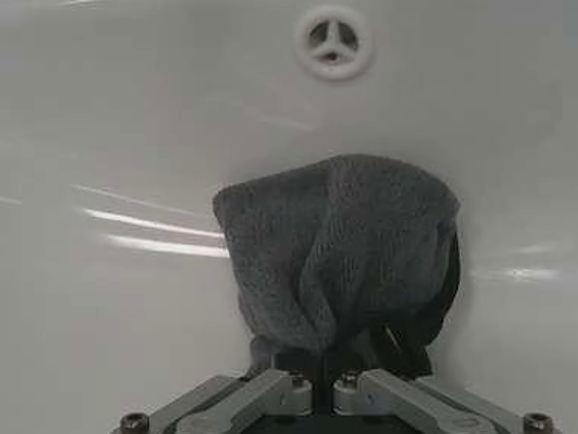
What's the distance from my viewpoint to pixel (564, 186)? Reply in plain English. Estimated at 21.5cm.
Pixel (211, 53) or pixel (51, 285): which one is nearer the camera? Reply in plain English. Pixel (211, 53) sits closer.
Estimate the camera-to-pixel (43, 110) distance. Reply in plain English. Roughly 25.7cm from the viewpoint.
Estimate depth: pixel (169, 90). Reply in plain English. Pixel (169, 90) sits about 23.9cm away.
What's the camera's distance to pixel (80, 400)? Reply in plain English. Roughly 25.4cm from the viewpoint.
